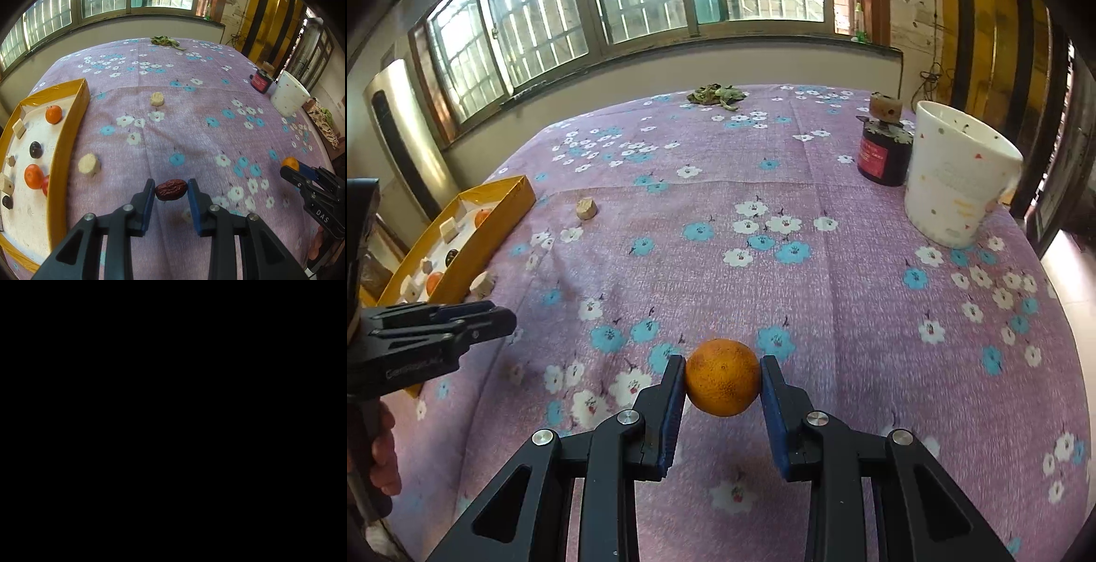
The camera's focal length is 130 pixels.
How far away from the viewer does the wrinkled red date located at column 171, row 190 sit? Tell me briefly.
It's 4.4 inches away.
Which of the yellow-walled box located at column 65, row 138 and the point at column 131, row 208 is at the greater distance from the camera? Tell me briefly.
The yellow-walled box located at column 65, row 138 is the more distant one.
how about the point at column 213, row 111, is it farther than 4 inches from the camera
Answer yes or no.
yes
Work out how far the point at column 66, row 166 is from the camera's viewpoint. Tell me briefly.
It's 5.1 inches away.
